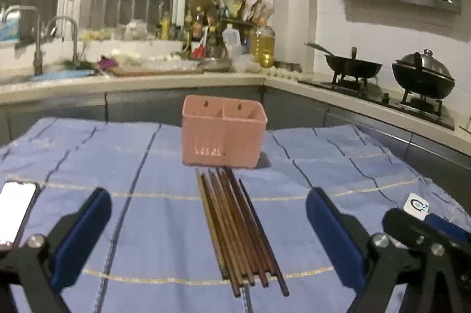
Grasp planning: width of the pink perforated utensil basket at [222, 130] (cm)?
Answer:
about 15.5 cm
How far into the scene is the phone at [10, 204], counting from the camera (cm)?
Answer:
about 26.2 cm
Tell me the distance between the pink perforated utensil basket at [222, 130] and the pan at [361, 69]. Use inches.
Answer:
about 33.3 in
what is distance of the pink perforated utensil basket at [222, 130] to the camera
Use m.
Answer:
about 0.447 m
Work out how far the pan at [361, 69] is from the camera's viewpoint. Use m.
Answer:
about 0.891 m
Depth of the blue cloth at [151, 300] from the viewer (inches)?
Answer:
about 7.8 in
